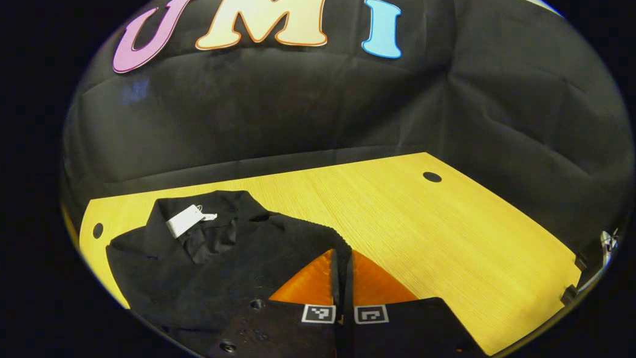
What's the length of the vector from the surface at (362, 80) to the surface at (294, 192) (mm)? A rough figure will do. -> 378 mm
How far off is the surface at (243, 90) from whoever took this picture (mm)? A rough figure will do. -> 367 mm
From where this photo was taken, how far away is the surface at (251, 70) (mm)? A rough figure will do. -> 349 mm
